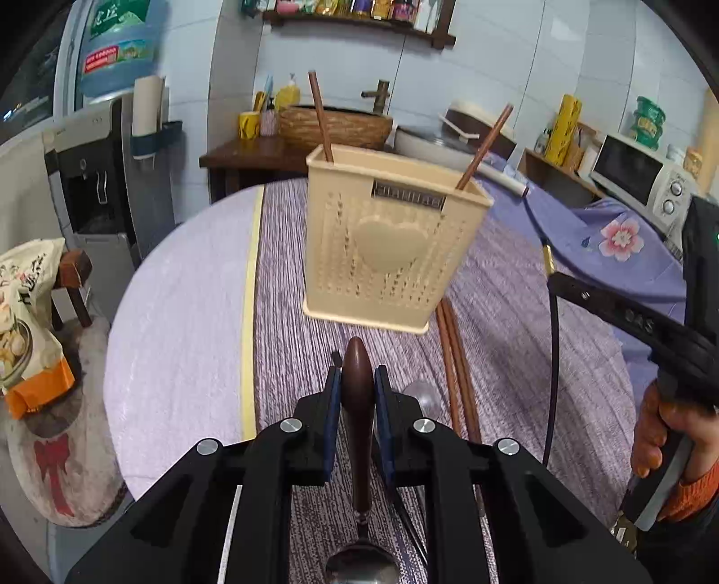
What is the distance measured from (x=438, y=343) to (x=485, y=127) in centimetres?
92.8

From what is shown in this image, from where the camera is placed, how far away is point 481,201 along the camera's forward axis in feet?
0.58

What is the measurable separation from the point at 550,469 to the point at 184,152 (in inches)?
44.66

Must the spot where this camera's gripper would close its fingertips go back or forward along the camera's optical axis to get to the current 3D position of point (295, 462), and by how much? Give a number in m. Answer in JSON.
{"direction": "back", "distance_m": 0.063}

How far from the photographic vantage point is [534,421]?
0.722 feet

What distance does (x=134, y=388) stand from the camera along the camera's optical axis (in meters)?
0.17

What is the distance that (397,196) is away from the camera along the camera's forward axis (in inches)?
7.21

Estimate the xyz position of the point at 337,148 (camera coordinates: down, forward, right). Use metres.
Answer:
(-0.138, 0.220, -0.019)

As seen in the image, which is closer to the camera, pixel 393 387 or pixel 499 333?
pixel 393 387

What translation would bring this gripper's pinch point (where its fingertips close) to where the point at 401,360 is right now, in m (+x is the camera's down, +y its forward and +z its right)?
(0.020, 0.125, 0.041)

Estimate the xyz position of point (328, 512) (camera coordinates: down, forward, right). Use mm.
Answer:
(143, 147, -21)

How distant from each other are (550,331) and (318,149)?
14.69 inches

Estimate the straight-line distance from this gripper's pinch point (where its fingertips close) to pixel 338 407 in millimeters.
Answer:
36

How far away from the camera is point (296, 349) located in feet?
0.80

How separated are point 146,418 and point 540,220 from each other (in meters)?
0.96

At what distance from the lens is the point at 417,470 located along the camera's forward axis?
0.211 feet

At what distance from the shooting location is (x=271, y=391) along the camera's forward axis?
20.8 centimetres

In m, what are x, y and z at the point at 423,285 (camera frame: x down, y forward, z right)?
(-0.015, 0.242, 0.058)

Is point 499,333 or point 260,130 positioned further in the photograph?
point 260,130

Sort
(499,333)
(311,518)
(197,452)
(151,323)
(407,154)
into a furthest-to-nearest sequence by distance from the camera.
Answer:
1. (407,154)
2. (499,333)
3. (151,323)
4. (311,518)
5. (197,452)

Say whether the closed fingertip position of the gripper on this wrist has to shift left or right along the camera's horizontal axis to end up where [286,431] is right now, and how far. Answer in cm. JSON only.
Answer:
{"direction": "left", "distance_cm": 2.2}

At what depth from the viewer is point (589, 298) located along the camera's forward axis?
13.6 centimetres

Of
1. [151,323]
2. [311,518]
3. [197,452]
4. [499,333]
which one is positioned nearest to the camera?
[197,452]

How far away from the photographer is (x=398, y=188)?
179 millimetres

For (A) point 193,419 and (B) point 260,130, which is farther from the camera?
(B) point 260,130

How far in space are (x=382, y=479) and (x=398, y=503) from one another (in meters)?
0.02

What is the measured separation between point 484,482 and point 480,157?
253mm
